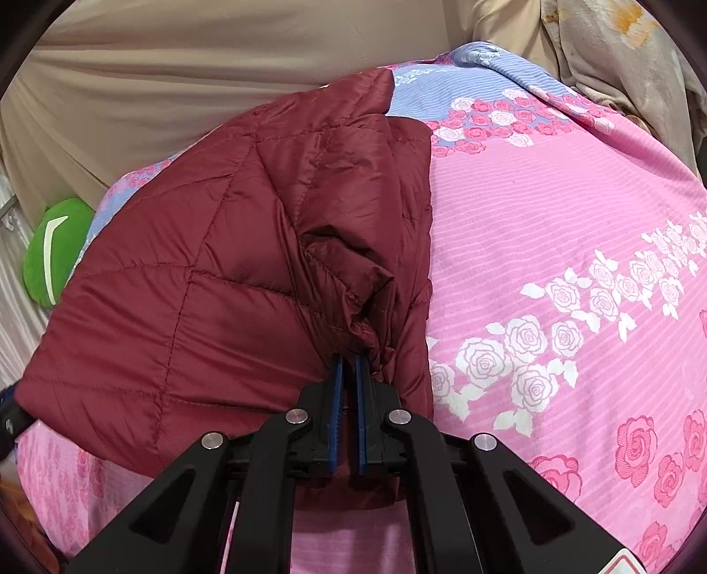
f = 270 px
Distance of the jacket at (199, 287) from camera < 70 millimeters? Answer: no
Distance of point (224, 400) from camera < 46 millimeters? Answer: no
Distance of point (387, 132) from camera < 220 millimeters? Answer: yes
